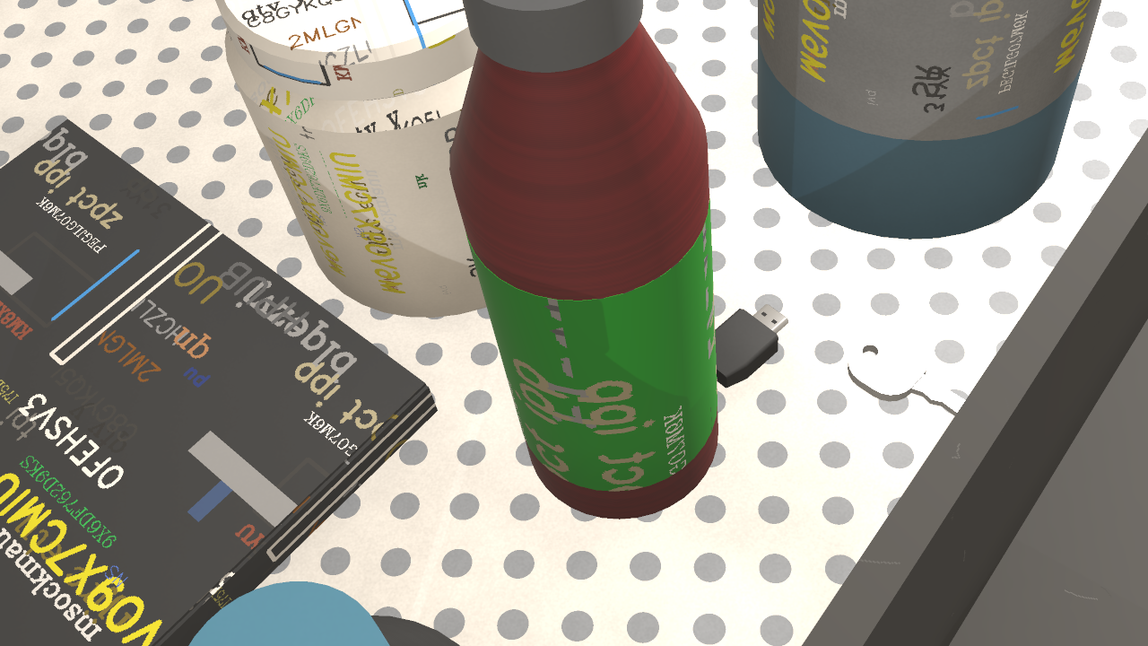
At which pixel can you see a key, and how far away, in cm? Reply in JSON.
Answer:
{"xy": [897, 371], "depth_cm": 32.8}

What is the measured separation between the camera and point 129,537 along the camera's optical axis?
12.36 inches

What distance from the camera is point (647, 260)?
23.7 centimetres

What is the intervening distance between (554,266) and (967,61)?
0.129 meters

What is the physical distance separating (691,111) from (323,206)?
122mm

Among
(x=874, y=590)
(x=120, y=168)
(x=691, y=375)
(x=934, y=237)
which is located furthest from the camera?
(x=120, y=168)

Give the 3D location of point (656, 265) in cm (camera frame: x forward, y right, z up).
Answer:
(23.9, 1.5, 1.1)

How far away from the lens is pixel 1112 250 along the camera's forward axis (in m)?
0.201

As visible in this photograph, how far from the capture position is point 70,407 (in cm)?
33.9

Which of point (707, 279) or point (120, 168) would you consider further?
point (120, 168)

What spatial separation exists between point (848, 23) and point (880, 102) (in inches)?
0.97

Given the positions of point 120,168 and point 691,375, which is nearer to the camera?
point 691,375

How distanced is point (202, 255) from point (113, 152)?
0.240 feet

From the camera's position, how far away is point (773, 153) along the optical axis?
14.47 inches

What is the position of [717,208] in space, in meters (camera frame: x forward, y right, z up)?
(0.370, 0.042, 0.033)

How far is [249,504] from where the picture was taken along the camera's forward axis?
31.6 cm

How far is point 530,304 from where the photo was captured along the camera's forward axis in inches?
9.72

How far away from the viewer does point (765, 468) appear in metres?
0.320
